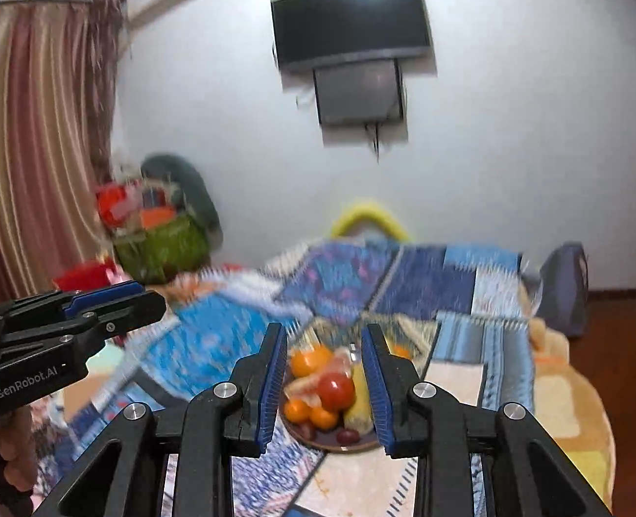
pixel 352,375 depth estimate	398 millimeters
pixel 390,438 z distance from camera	68 millimeters
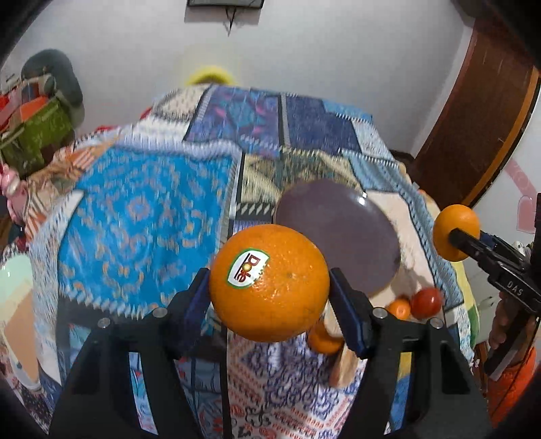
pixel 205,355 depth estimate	151 millimeters
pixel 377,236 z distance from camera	290 millimeters
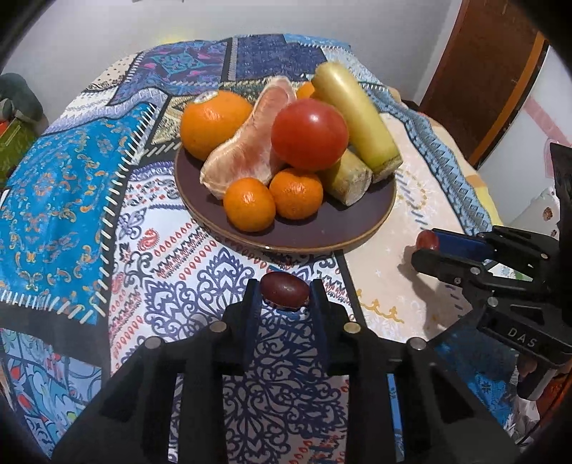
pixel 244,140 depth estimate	144 millimeters
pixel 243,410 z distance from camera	89 millimeters
